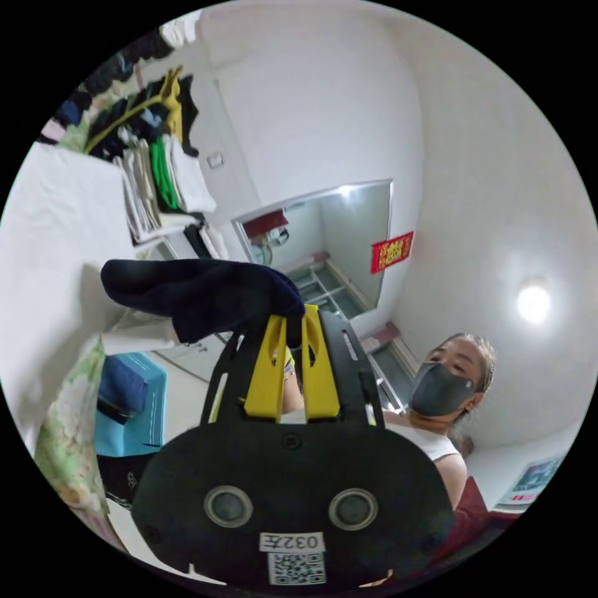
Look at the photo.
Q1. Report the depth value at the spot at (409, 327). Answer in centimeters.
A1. 242.2 centimeters

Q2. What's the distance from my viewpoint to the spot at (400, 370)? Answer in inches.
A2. 97.3 inches

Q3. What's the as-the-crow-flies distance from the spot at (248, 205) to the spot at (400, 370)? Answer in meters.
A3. 3.025 meters

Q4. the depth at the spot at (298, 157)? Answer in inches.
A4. 39.6 inches

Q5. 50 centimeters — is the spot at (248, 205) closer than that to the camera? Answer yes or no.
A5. No

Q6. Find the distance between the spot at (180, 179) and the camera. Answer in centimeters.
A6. 31.1 centimeters

